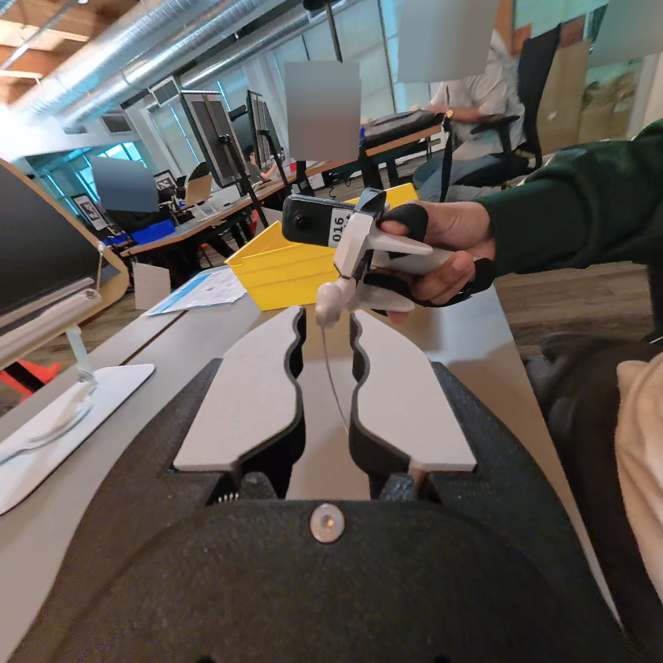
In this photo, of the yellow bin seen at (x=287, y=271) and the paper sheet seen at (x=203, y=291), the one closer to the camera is the yellow bin.
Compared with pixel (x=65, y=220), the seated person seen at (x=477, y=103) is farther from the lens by 47.1 inches.
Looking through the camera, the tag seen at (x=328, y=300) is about 5.3 inches away.
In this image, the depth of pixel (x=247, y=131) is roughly 162.5 inches.
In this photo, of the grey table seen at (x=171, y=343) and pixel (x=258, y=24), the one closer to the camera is the grey table seen at (x=171, y=343).
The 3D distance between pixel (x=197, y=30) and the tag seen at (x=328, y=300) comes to 249.6 inches.
